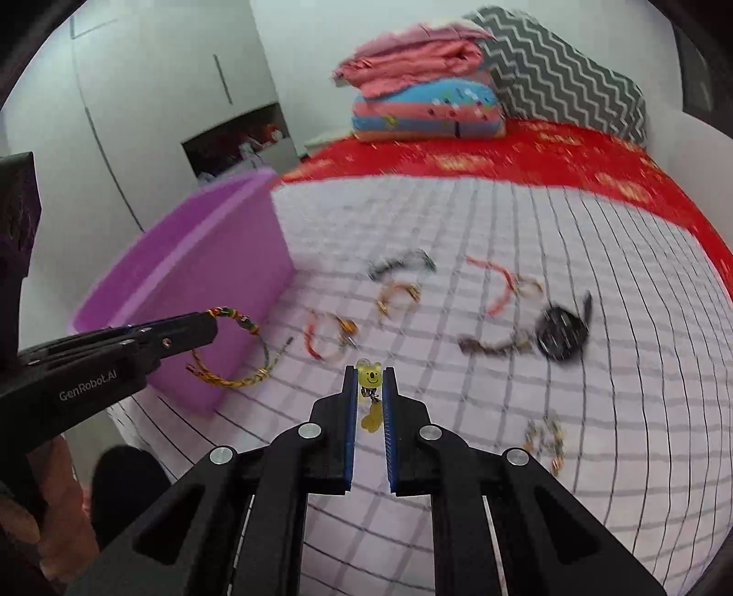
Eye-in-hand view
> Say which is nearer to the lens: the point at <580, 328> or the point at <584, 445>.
the point at <584, 445>
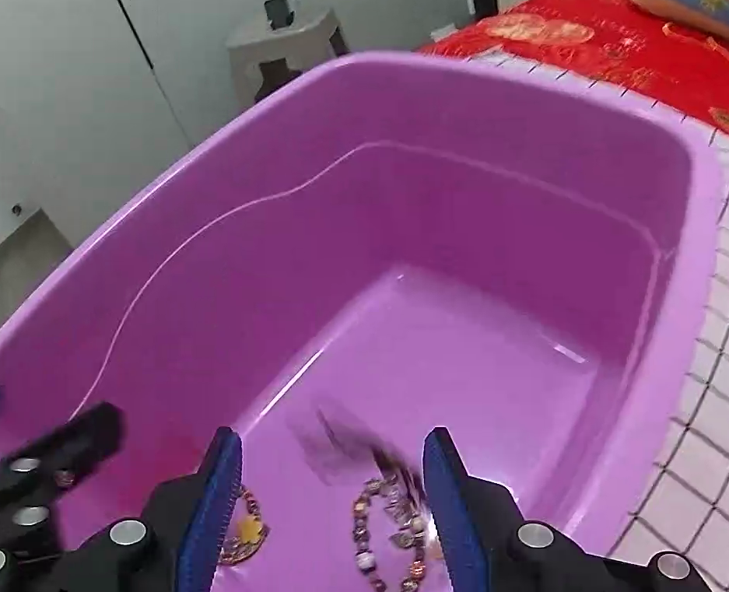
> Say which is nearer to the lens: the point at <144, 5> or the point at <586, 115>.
the point at <586, 115>
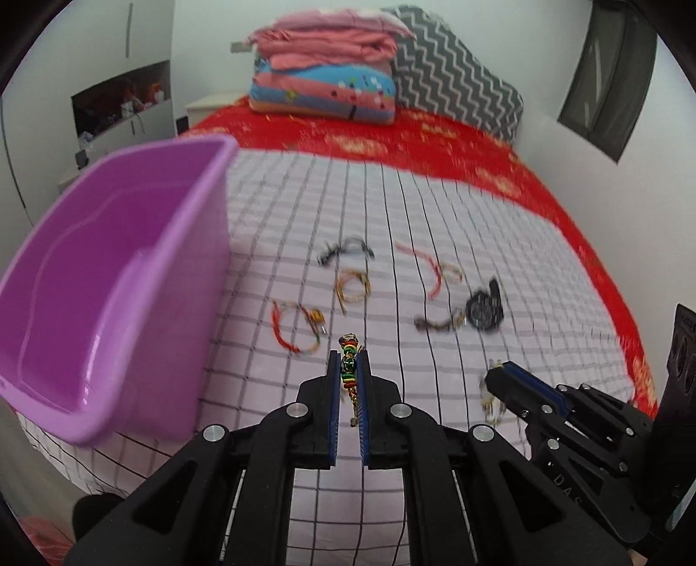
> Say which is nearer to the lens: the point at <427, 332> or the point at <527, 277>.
the point at <427, 332>
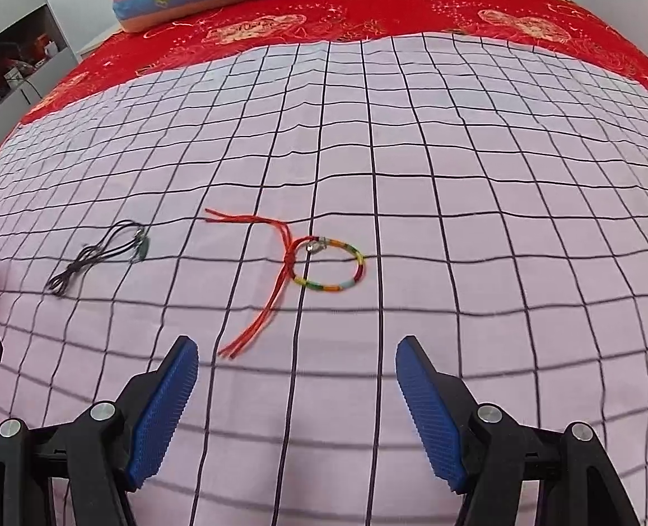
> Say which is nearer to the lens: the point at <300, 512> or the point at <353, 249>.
the point at <300, 512>
